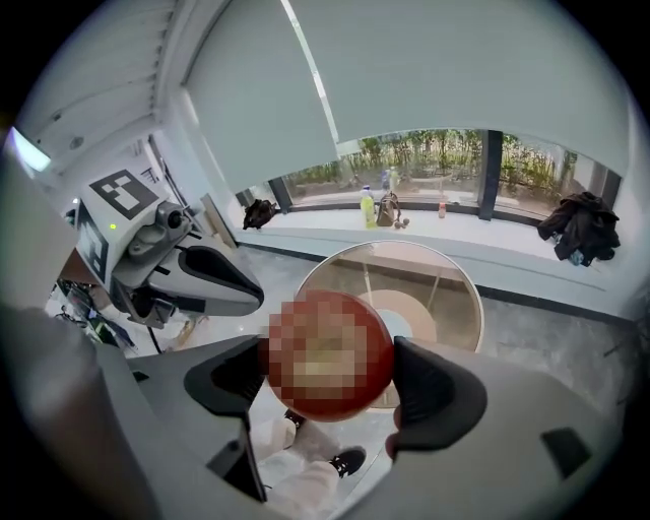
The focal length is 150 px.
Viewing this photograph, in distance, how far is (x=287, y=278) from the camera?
1.448 m

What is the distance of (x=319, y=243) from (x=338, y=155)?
679 millimetres

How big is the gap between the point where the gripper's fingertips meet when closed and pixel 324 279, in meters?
0.546

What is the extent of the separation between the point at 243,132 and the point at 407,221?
5.276 ft

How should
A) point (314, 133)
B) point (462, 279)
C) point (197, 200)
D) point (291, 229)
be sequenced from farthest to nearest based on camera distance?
point (197, 200)
point (291, 229)
point (314, 133)
point (462, 279)

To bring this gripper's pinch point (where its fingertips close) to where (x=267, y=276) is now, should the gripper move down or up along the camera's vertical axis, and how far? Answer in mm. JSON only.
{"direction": "down", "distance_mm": 112}

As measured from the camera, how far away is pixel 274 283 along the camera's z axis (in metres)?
1.450

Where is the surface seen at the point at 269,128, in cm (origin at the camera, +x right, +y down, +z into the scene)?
(-45.3, -104.9, 94.7)

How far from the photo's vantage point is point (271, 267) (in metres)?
1.685

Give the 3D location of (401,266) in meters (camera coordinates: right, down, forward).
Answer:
(0.316, 0.022, 0.615)

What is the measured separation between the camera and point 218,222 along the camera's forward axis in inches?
91.66

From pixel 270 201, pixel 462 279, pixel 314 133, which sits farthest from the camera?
pixel 270 201

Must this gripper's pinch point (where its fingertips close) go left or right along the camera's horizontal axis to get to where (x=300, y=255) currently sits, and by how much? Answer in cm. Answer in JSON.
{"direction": "left", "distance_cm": 27.7}

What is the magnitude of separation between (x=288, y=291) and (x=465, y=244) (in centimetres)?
129.0

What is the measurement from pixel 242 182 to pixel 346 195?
51.04 inches

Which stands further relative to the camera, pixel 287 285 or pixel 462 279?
pixel 287 285

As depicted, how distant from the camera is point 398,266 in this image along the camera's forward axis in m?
0.620

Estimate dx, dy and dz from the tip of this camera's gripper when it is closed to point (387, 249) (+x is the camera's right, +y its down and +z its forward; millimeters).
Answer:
(278, -107, 555)

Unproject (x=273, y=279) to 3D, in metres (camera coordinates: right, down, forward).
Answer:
(-0.540, 0.187, 1.501)

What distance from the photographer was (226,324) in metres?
1.213

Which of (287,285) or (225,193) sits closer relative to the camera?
(287,285)

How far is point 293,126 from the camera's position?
86.4 cm

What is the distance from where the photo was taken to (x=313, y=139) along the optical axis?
875mm

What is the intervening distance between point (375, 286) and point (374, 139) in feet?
3.155

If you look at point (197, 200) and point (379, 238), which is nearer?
point (379, 238)

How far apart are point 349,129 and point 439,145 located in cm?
55.2

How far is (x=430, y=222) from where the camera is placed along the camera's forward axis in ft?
2.621
